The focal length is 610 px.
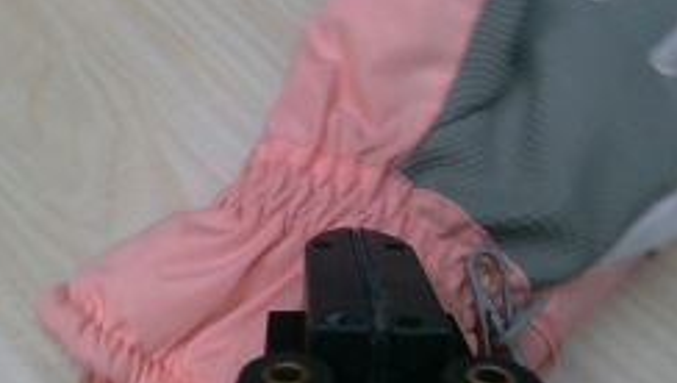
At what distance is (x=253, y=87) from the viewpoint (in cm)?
18.6

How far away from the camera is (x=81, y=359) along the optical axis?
0.118 metres

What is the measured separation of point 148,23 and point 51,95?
40mm

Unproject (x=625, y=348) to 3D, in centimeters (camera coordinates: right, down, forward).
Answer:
(6.8, 3.7, 14.5)

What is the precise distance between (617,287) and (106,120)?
0.146m

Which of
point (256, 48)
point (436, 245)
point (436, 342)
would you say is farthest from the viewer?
point (256, 48)

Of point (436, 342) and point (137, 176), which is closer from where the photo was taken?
point (436, 342)

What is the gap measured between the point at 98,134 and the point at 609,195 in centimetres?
13.9

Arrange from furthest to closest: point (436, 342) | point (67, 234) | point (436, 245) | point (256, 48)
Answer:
point (256, 48) > point (67, 234) > point (436, 245) > point (436, 342)

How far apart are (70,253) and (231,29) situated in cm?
9.0

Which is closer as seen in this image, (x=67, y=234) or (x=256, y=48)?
(x=67, y=234)

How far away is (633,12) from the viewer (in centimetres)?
20.0

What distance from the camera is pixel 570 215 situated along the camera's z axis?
0.457 ft

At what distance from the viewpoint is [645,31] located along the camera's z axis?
196mm

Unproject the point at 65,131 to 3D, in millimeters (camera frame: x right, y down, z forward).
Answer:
(-81, -18, 175)

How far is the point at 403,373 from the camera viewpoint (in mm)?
76

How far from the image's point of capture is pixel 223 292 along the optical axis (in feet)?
0.419

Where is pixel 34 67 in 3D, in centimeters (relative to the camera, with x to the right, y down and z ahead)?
(-9.7, -3.9, 18.7)

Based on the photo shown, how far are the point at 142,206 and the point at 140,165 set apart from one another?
0.046ft

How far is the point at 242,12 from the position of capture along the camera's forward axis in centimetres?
20.2

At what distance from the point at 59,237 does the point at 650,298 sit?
15.1 centimetres

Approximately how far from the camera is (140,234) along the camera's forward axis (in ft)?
0.471
